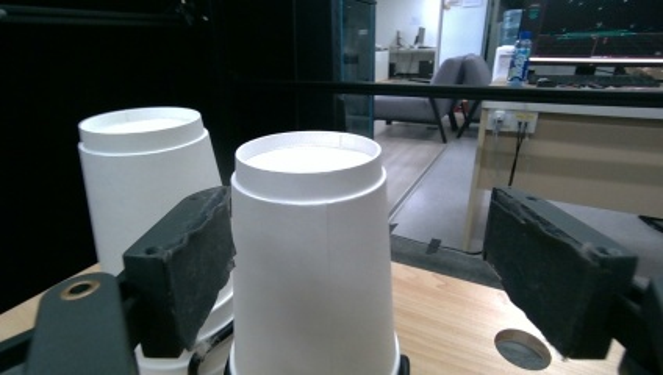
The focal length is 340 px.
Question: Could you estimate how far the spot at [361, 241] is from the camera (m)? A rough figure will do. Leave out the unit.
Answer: 0.13

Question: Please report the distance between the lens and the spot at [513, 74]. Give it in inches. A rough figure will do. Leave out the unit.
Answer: 57

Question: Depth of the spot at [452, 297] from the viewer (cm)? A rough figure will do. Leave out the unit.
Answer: 41

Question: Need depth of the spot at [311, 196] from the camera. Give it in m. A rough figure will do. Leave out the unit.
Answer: 0.10

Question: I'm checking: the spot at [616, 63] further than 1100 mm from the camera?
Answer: yes

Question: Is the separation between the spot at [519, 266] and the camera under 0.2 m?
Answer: yes

